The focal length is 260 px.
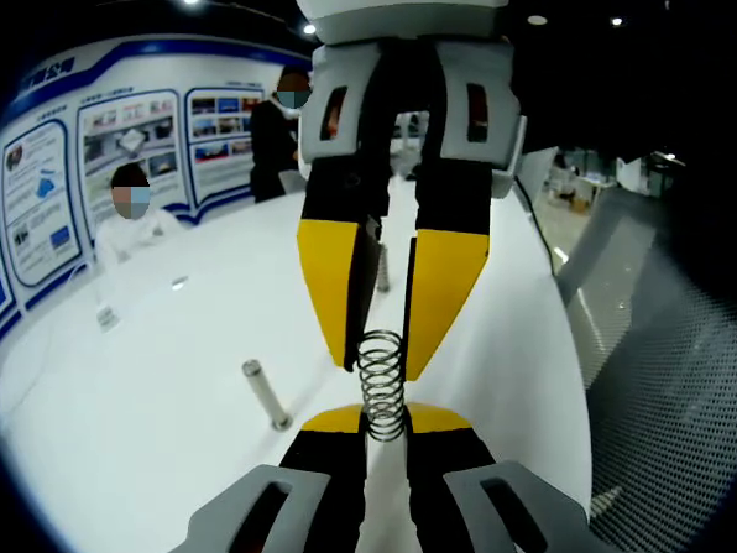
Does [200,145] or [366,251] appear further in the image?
[200,145]

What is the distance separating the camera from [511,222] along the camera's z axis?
22.58 inches

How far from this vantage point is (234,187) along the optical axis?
213.7cm

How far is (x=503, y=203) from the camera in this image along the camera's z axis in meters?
0.787

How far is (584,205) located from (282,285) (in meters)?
4.688

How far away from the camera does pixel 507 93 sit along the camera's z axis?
62mm

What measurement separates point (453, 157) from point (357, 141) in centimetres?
3.1

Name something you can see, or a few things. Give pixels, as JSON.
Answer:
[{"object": "spring", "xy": [381, 381]}]

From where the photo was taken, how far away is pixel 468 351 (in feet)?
0.684

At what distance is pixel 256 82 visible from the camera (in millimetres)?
1967

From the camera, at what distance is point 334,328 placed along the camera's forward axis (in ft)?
0.261

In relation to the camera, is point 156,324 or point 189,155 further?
point 189,155

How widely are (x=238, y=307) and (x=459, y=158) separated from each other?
0.317 meters

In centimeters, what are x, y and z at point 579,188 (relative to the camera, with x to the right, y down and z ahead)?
(349.1, -150.0, 314.3)

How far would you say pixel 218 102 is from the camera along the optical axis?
1699 mm

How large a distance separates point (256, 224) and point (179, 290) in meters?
0.426

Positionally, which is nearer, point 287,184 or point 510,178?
point 510,178

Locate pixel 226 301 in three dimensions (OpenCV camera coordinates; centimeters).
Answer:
(-19.6, 3.3, 32.4)
